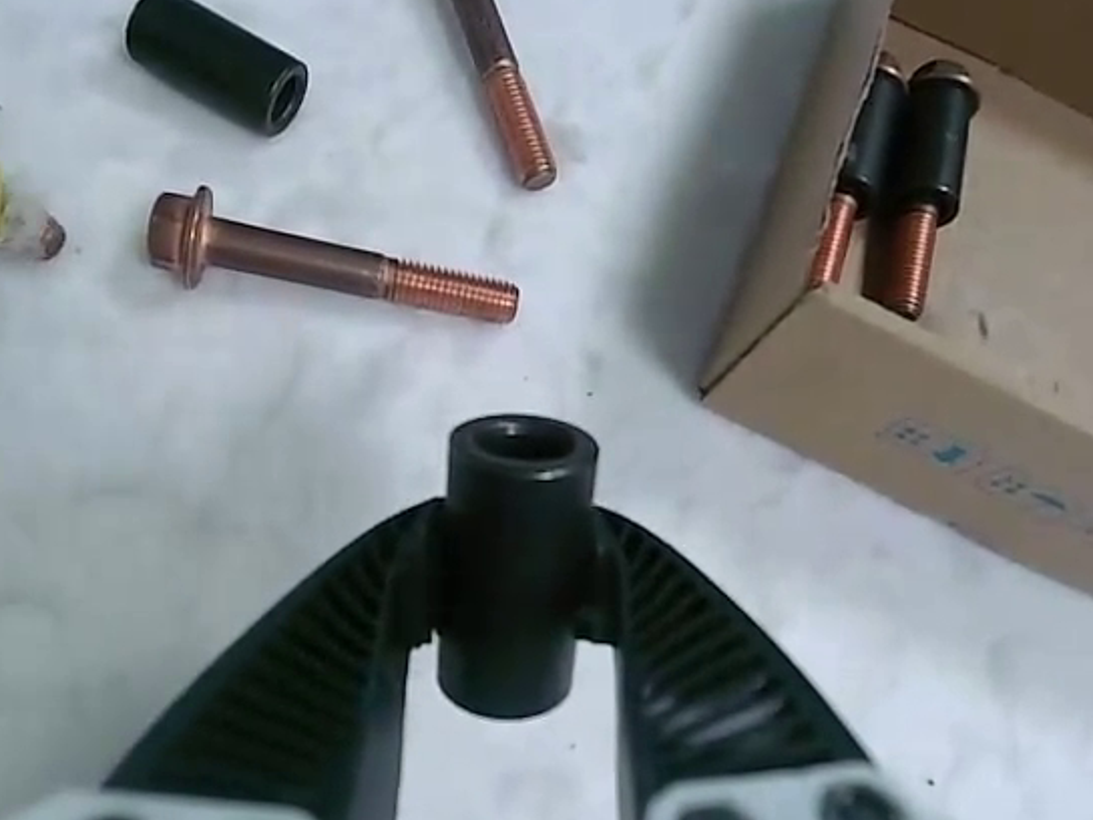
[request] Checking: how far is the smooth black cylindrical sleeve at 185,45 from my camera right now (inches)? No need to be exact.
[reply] Looks like 7 in.
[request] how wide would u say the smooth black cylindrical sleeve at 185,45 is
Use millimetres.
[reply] About 17 mm across.
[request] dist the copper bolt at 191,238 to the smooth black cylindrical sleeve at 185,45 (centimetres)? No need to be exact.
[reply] Best guess: 5 cm.
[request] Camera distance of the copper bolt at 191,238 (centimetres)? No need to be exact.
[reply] I'd estimate 17 cm.
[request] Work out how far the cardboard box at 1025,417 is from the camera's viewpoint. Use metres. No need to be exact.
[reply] I'd estimate 0.16 m.
